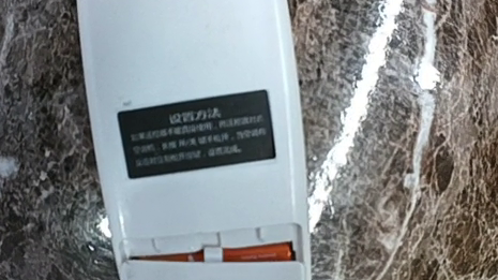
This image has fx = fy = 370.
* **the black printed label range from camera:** 8.8 centimeters.
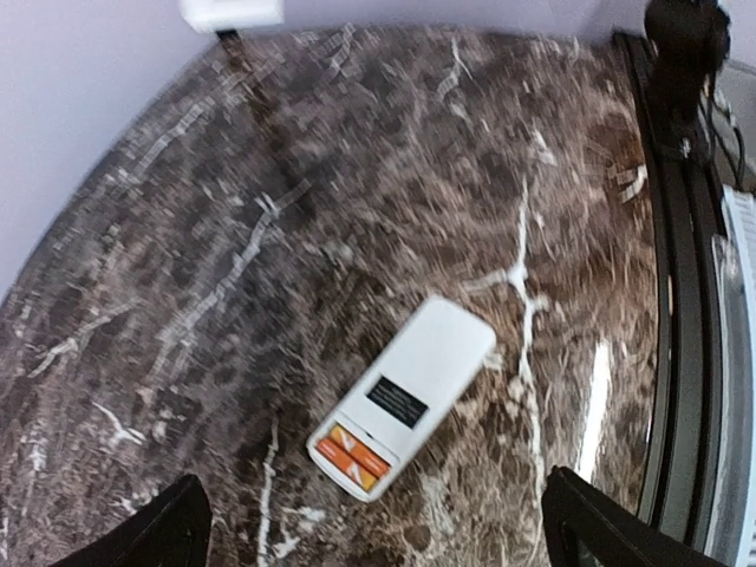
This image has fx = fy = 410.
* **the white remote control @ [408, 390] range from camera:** 23.6 centimeters.
